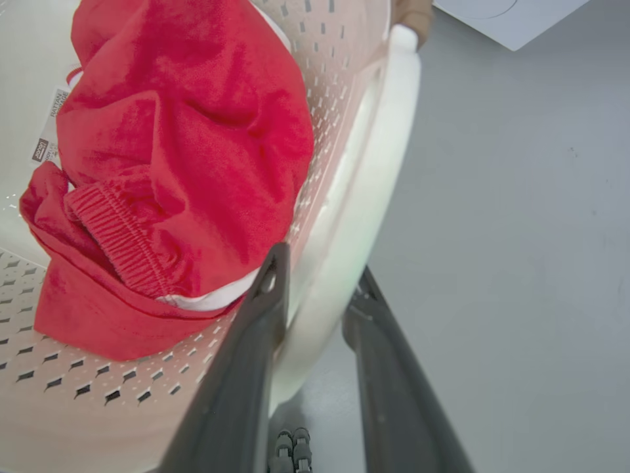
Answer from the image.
range to the surface at <605, 90>: 48 cm
the surface at <584, 79> compared to the surface at <6, 140>, nearer: The surface at <6, 140>
camera depth of the surface at <459, 43>: 44 cm
depth to the surface at <543, 90>: 47 cm
